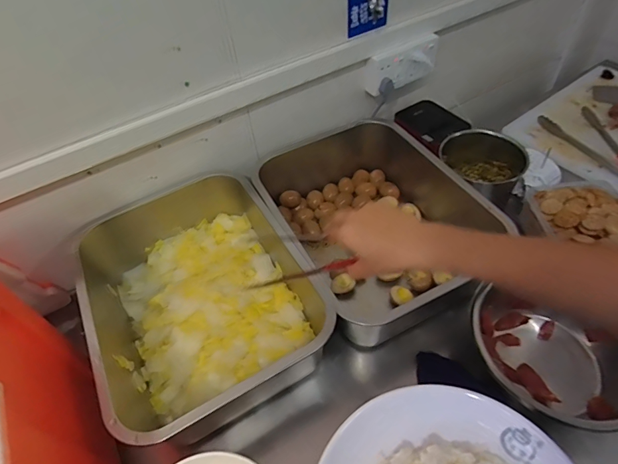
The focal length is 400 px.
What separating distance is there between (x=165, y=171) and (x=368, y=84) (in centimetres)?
48.5

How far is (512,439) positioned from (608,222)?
0.547m

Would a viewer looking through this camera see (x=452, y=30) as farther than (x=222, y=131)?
Yes

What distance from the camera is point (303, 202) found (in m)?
0.911

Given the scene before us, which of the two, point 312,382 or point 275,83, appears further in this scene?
point 275,83

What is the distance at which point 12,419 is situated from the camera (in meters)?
0.372

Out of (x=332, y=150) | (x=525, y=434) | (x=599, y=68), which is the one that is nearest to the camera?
(x=525, y=434)

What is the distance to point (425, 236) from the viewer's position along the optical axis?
0.383 metres

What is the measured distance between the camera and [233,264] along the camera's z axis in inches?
30.45

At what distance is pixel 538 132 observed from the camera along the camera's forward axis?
3.413 ft

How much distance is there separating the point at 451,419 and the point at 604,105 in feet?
3.650

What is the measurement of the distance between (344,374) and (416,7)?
127.8cm

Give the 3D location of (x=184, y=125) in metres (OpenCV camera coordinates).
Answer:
(-0.228, -0.193, 0.723)

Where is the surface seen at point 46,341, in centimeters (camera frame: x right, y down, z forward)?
(-36.1, 15.0, 53.9)

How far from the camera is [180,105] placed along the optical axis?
0.692m

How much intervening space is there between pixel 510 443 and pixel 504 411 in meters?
0.025

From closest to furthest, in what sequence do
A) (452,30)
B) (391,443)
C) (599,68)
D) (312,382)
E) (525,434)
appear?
(525,434)
(391,443)
(312,382)
(599,68)
(452,30)

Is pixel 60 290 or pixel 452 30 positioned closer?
pixel 60 290

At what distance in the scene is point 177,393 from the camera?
653 millimetres

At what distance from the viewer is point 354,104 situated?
93.9 cm

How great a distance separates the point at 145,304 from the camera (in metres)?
0.776

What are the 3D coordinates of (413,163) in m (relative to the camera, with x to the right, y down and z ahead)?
(0.219, -0.143, 0.840)

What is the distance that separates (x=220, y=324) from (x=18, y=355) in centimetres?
31.0
